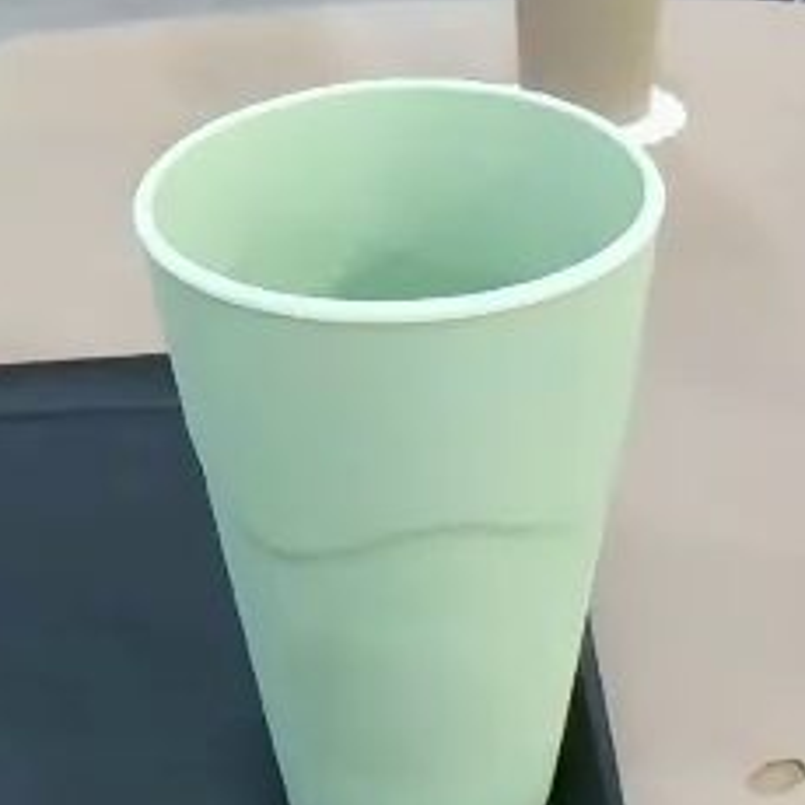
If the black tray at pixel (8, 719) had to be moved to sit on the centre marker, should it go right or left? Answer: Right.
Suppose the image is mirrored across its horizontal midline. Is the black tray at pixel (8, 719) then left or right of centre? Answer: Left.
